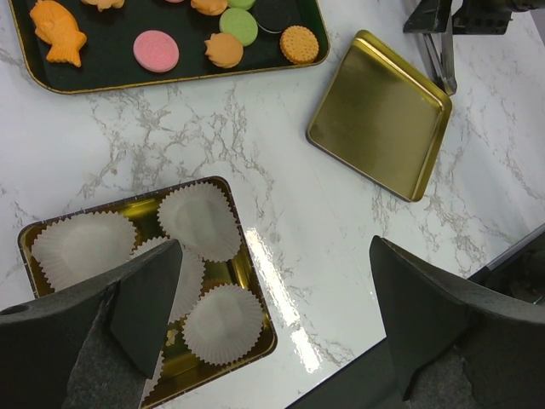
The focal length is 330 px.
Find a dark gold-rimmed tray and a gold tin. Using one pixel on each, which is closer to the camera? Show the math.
Dark gold-rimmed tray: at (186, 372), depth: about 29.8 cm
Gold tin: at (381, 117), depth: about 43.8 cm
Comparison: 29.8 < 43.8
Answer: dark gold-rimmed tray
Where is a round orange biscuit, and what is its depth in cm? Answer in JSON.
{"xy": [300, 47], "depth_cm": 39.5}
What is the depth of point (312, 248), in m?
0.39
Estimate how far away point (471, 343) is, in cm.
7.1
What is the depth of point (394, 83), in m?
0.45
